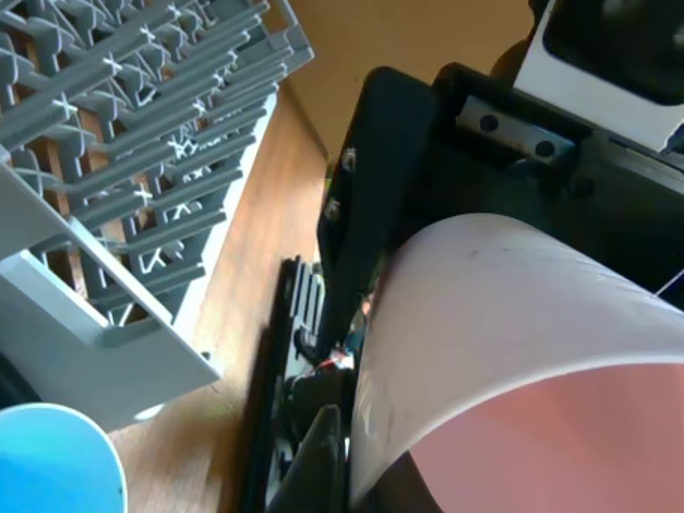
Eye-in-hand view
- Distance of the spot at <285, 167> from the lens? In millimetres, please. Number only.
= 695
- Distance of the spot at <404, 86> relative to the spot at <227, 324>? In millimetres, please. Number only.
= 363
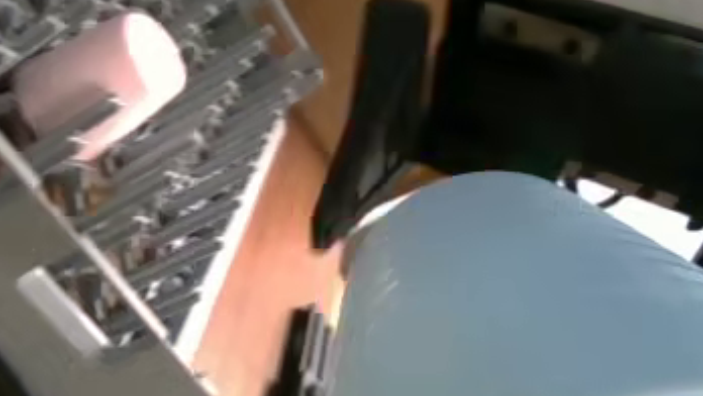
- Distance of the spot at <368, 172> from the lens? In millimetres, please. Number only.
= 203
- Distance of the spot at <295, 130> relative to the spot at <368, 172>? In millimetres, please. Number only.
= 699
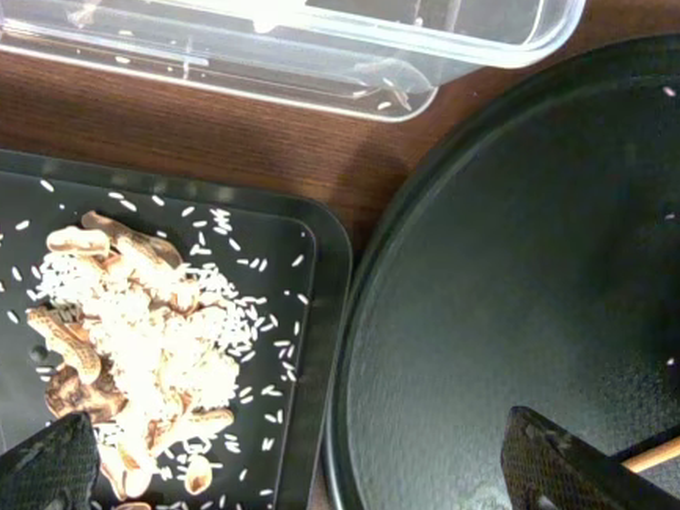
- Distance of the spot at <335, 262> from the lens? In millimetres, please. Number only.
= 247
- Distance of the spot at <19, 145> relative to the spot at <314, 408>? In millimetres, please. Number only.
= 188
